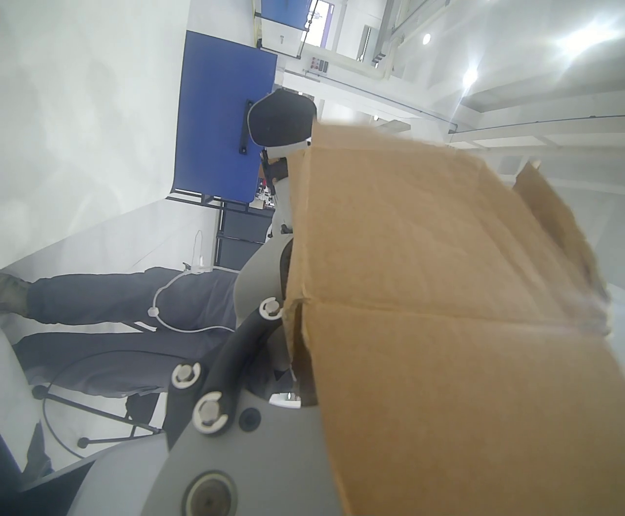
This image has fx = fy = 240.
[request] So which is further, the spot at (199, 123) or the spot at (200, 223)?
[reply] the spot at (200, 223)
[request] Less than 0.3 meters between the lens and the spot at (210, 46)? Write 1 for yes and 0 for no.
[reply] 0
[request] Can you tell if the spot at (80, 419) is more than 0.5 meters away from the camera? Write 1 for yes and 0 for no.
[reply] 1
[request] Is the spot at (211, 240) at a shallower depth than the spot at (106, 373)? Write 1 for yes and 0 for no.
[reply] 0
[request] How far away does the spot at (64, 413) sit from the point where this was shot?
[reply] 1.029 meters
